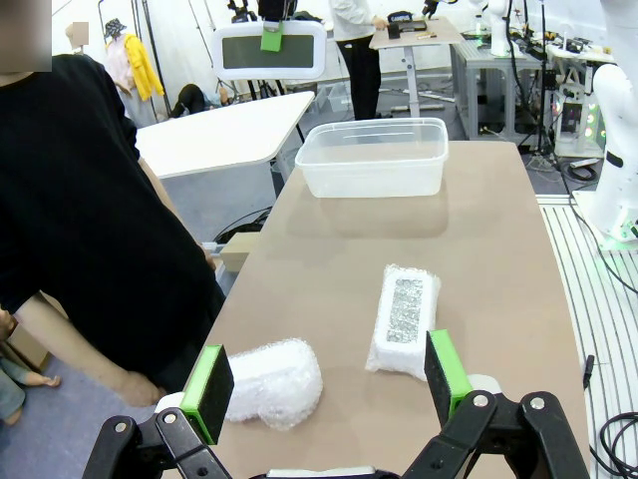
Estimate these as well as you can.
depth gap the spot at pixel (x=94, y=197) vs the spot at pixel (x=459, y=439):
418 millimeters
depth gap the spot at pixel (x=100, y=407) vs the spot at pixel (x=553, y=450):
1434 millimeters
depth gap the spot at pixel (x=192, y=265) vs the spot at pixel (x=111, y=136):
202 millimeters
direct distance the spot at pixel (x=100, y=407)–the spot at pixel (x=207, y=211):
1630 millimeters
